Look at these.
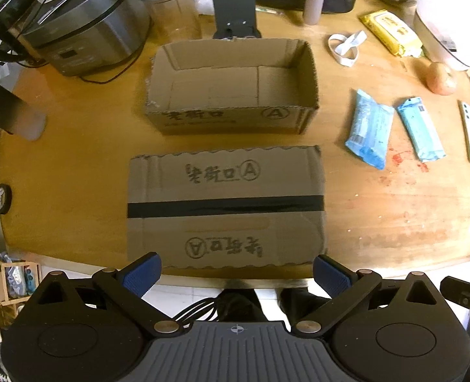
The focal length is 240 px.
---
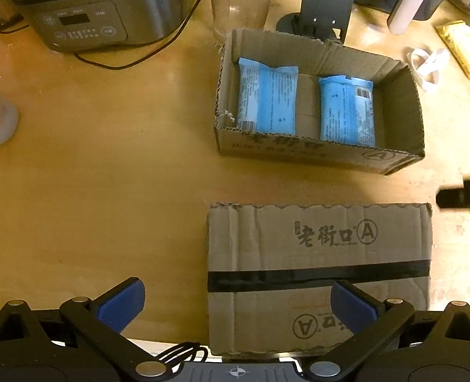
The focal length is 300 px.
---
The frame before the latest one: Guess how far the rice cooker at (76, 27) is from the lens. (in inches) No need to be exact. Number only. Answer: 10
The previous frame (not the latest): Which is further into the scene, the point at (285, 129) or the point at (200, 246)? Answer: point at (285, 129)
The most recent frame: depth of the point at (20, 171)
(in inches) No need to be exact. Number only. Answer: 13
